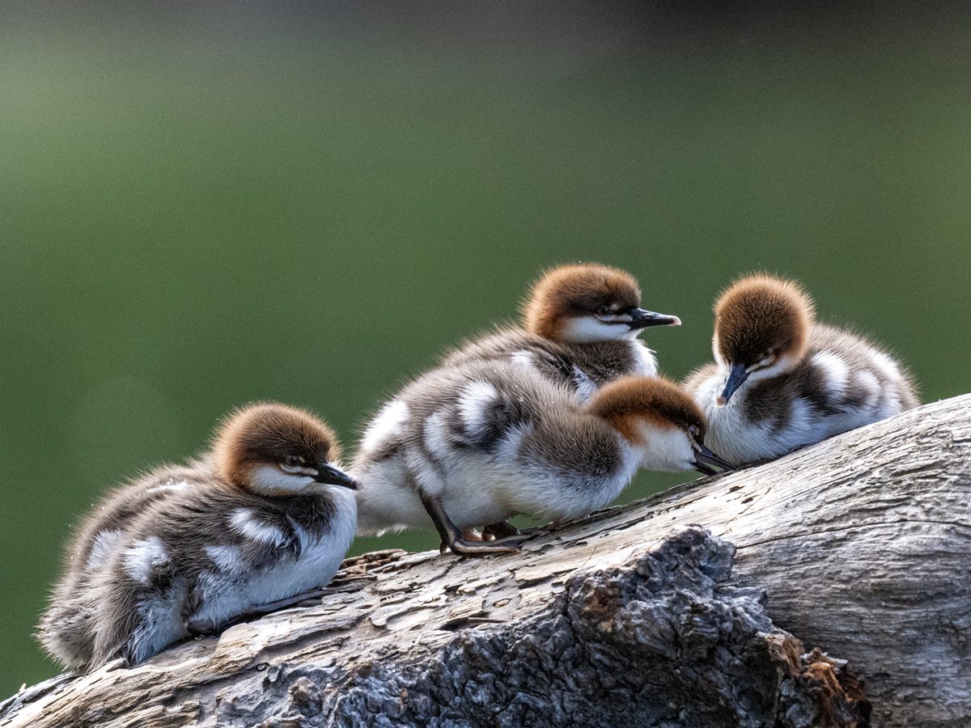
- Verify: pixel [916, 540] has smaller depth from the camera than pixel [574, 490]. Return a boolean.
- True
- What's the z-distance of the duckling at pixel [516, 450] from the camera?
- Roughly 517 mm
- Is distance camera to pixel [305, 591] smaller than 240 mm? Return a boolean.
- False
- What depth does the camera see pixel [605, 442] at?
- Roughly 522 mm
